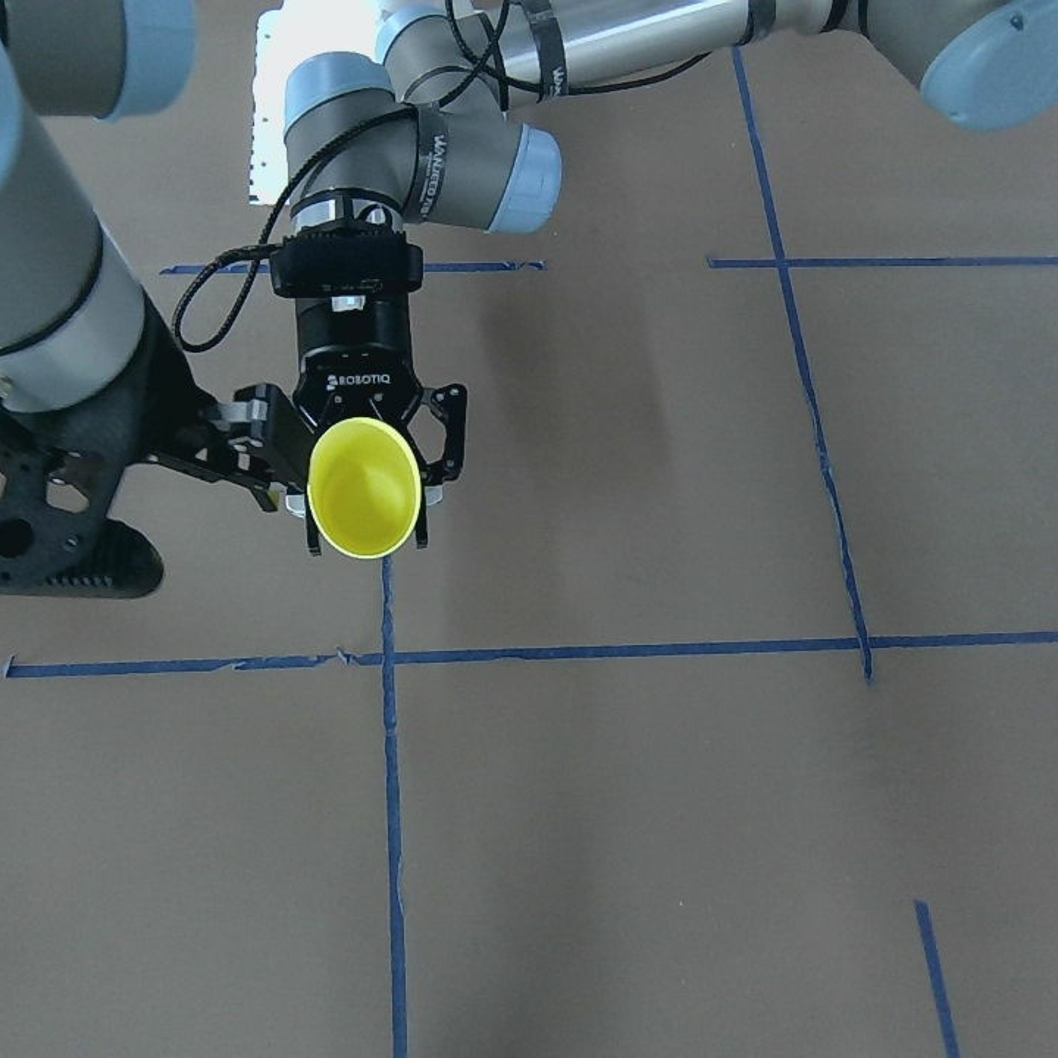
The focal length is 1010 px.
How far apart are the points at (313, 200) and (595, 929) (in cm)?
55.4
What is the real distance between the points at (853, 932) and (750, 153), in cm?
77.2
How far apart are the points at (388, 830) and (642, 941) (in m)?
0.206
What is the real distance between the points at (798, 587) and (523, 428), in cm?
27.9
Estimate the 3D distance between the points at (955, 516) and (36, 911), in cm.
83.2
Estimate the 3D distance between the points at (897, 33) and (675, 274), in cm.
29.9
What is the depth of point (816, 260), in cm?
102.2
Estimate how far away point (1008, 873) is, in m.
0.782
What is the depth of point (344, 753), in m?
0.804
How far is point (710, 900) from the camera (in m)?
0.769
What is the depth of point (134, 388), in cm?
39.3
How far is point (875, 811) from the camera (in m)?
0.801
